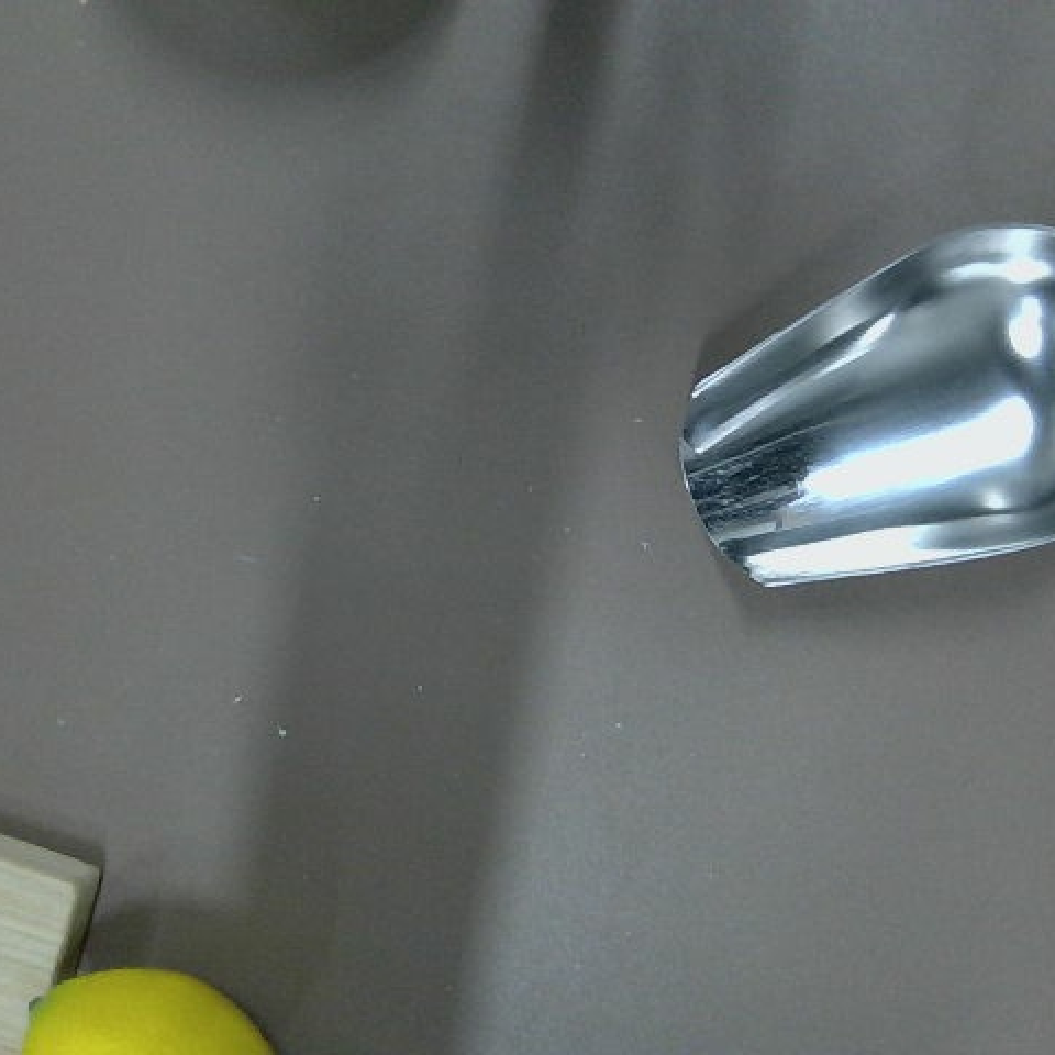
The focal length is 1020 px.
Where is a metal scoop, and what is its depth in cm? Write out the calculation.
Position in the image: (963, 407)
Endpoints: (979, 228), (1036, 544)
Apparent span = √((1036 - 979)² + (544 - 228)²) = 321 px
Actual span ≈ 9.6 cm
Depth = focal length · actual span / apparent span = 1020 · 9.6 / 321 = 30.5 cm
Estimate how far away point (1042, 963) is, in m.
0.344
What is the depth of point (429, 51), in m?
0.341
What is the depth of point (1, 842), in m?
0.352
